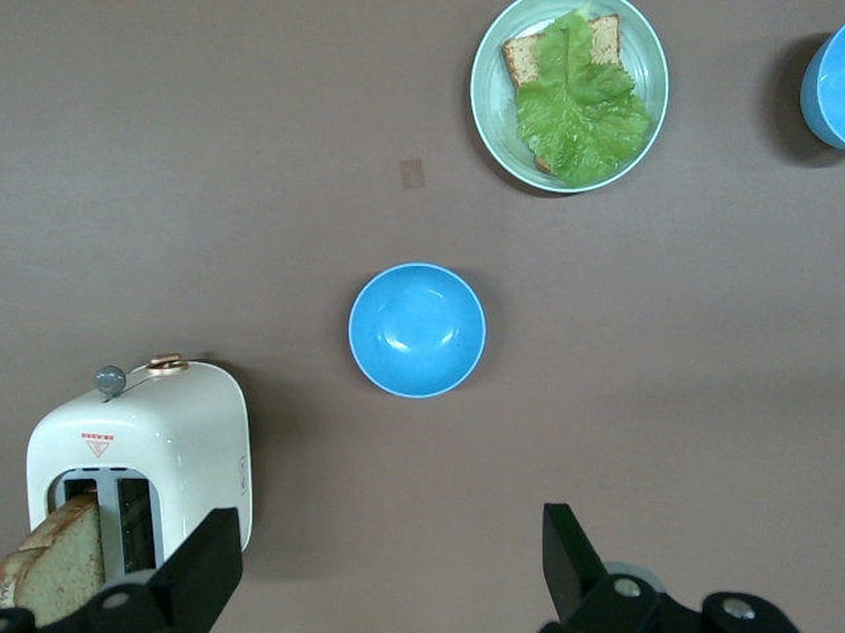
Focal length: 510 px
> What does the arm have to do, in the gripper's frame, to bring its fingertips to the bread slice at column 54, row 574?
left 10.4 inches, down 5.6 inches, forward 7.8 inches
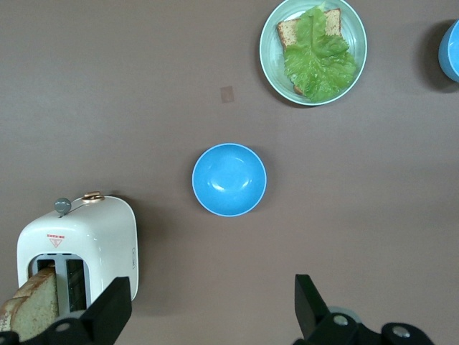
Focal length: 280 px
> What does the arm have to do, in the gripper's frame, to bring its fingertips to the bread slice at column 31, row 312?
left 10.3 inches, down 5.5 inches, forward 7.8 inches
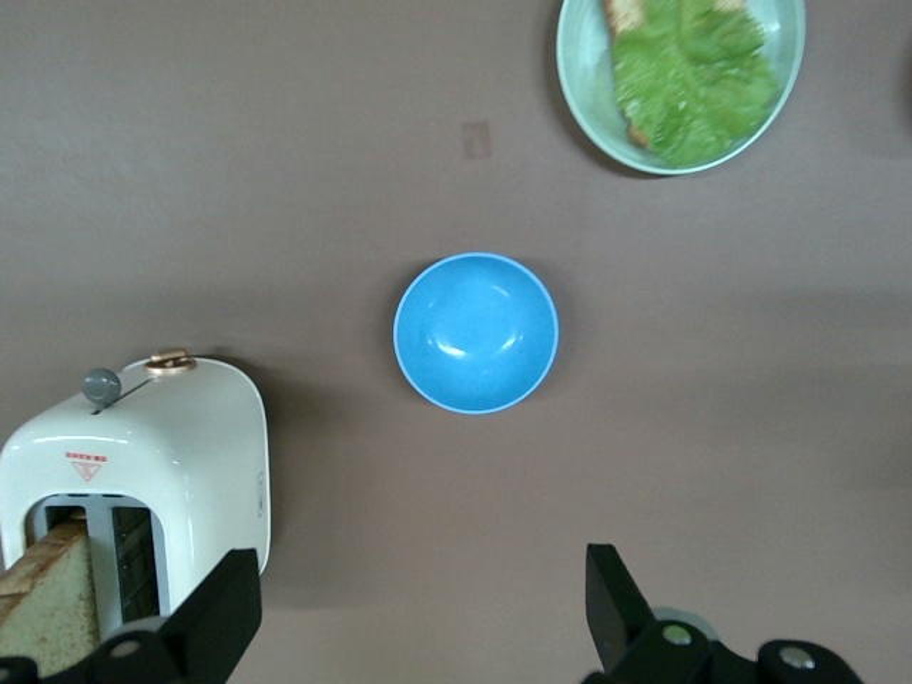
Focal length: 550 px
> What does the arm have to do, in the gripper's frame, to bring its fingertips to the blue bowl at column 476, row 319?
right 0.9 inches, up 2.3 inches, forward 13.2 inches
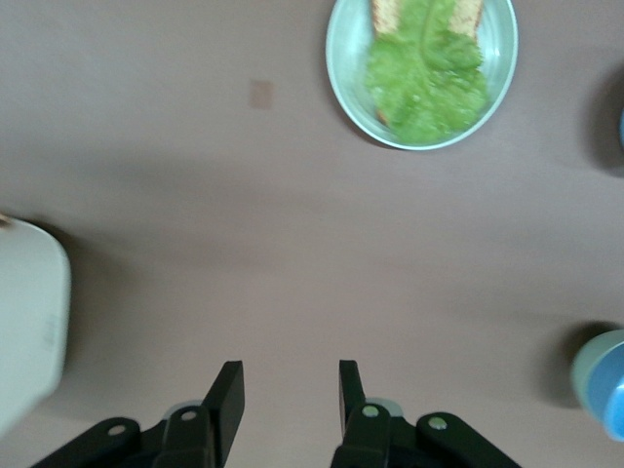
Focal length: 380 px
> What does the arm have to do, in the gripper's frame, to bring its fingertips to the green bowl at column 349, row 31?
right 1.8 inches, up 10.1 inches, forward 10.0 inches
